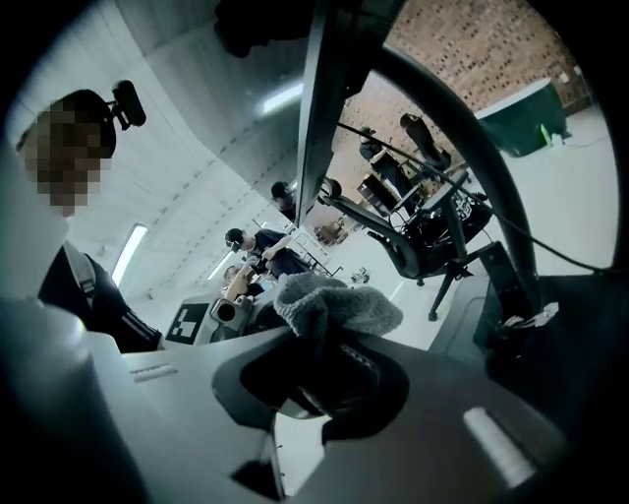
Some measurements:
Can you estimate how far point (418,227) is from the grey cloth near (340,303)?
88.4 cm
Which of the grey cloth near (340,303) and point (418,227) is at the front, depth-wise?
the grey cloth near (340,303)
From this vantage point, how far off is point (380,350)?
6.1 cm
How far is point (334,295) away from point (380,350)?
4.2 cm
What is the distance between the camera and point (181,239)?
252.1 cm
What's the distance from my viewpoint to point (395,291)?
138.3 cm
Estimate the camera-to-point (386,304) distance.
9.7 cm
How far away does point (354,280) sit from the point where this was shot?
221.5 cm
